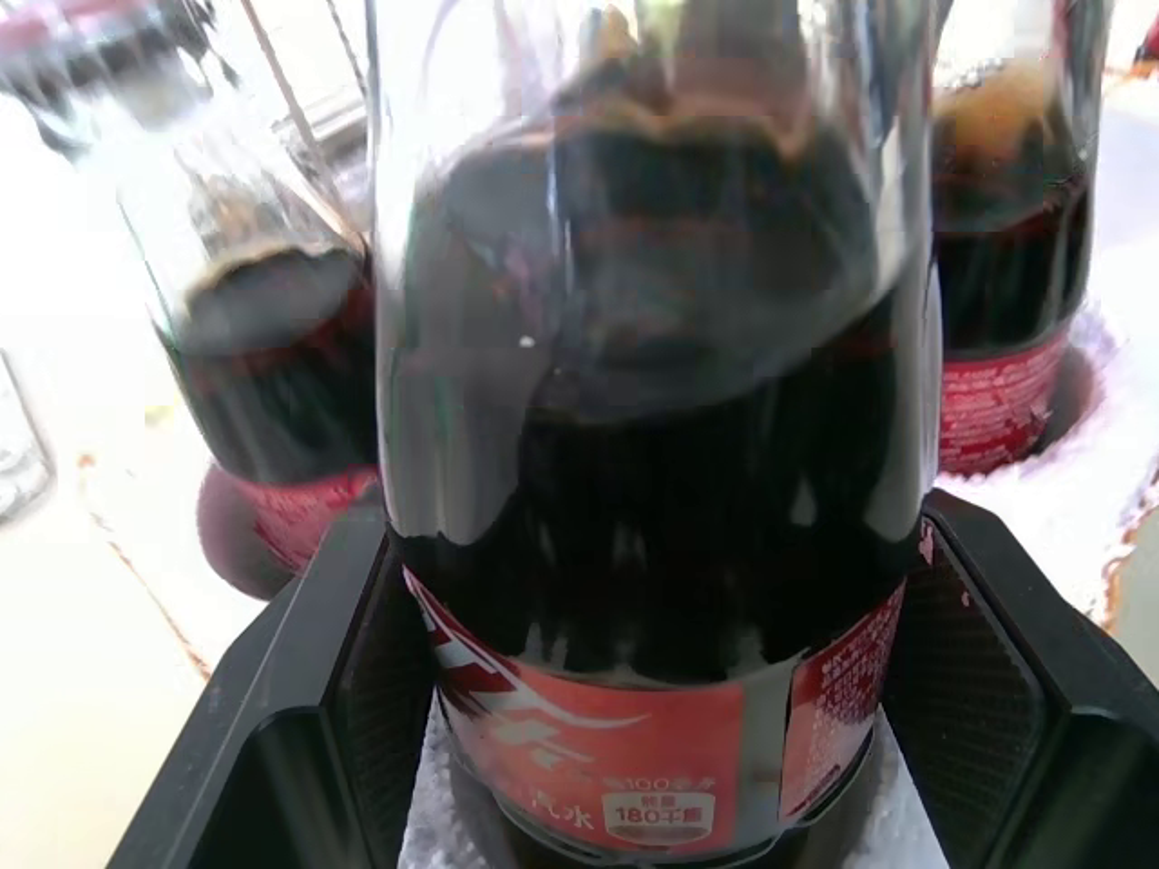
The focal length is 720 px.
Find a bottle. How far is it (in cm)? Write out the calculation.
Position in the image: (263, 297)
Edges: (150, 293), (320, 195)
Size in pixels = √((320 − 150)² + (293 − 195)²) = 196 px
Physical size ≈ 3.5 cm
Distance from the camera = focal length × physical size ÷ size in pixels = 720 × 3.5 ÷ 196 = 12.9 cm
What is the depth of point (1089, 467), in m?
0.130
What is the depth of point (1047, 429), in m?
0.141
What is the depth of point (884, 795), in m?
0.086
